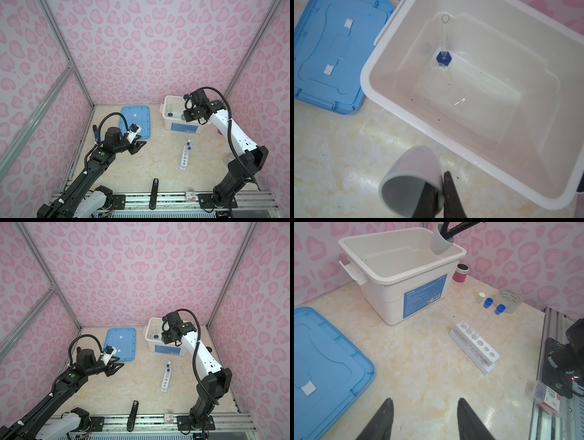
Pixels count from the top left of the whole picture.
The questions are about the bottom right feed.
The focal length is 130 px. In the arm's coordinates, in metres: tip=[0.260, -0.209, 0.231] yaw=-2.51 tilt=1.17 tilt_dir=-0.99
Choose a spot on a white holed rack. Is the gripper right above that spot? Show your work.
White holed rack: at (482, 352)
Going straight down, the gripper lands at: (410, 433)
Offset right in the picture ≈ 0.181 m
Offset up in the picture ≈ 0.160 m
Picture right, in the arm's axes = (cos(yaw), sin(yaw)) = (cos(-2.51), sin(-2.51)) = (-0.807, -0.590)
Picture up, in the arm's axes = (-sin(yaw), cos(yaw)) = (0.590, -0.807)
Move = offset right × picture right + offset up × picture up = 0.181 × (-0.807, -0.590) + 0.160 × (0.590, -0.807) = (-0.052, -0.236) m
Goal = tip + move = (0.260, -0.209) + (-0.052, -0.236) = (0.208, -0.445) m
Length of the move = √((-0.052)² + (-0.236)²) = 0.242 m
Lined up (within 0.02 m)? 0.242 ≥ 0.02, so no
